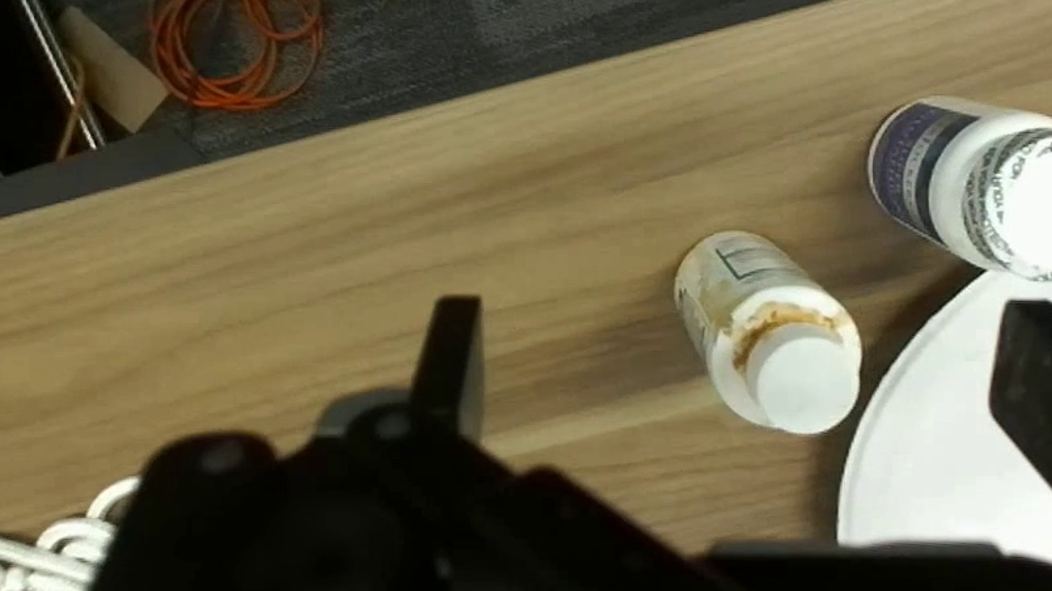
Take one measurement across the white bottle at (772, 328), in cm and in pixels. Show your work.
Actual size ≈ 3.9 cm
Edge pixels: (716, 385), (816, 285)
Size in pixels = sqrt((816 - 716)^2 + (385 - 285)^2) = 141 px
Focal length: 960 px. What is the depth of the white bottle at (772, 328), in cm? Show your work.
Distance from the camera = focal length * actual size / size in pixels = 960 * 3.9 / 141 = 26.6 cm
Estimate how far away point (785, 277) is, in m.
0.27
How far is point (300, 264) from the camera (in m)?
0.34
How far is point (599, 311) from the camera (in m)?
0.34
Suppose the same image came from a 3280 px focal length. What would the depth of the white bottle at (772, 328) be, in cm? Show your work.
Distance from the camera = focal length * actual size / size in pixels = 3280 * 3.9 / 141 = 90.7 cm
